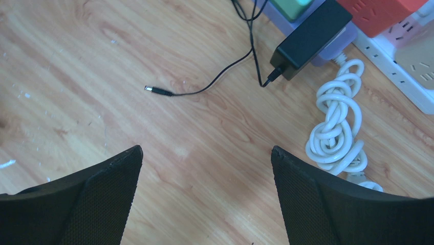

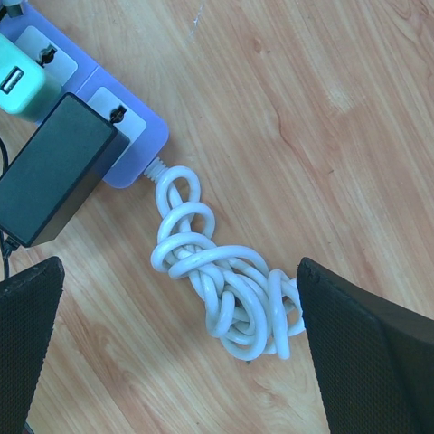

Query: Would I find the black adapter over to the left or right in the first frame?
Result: right
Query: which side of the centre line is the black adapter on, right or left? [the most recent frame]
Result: left
